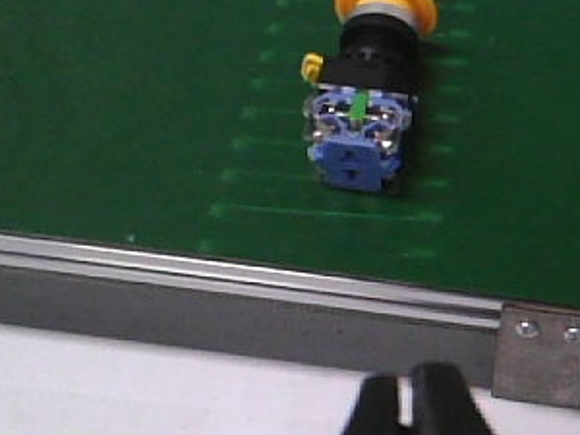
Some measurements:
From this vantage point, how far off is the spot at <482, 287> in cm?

30.7

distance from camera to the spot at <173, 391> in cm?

37.6

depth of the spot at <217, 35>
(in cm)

37.8

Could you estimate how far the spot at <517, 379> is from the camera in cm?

34.1

